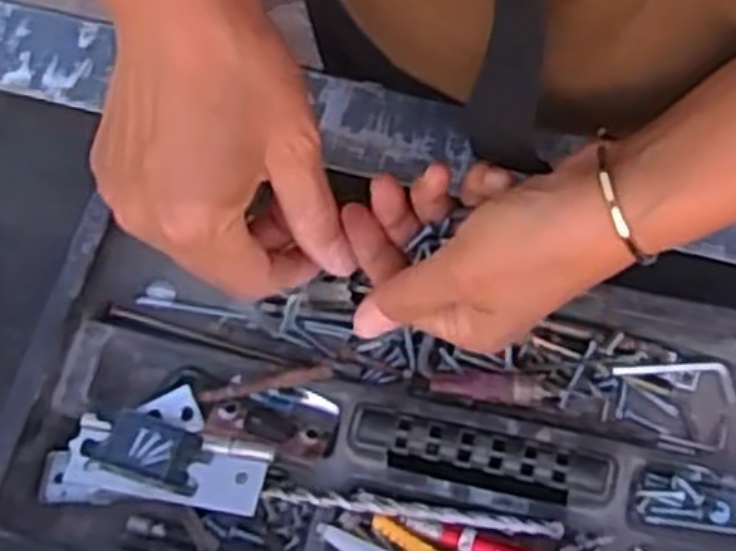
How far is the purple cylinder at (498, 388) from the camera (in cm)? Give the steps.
Opposite edges: (428, 382), (553, 394)
True size ≈ 6.0 cm
Apparent size = √((553 − 428)² + (394 − 382)²) = 126 px
Focal length ≈ 990 px
Distance from the camera = focal length × true size / apparent size = 990 × 6.0 / 126 = 47.1 cm
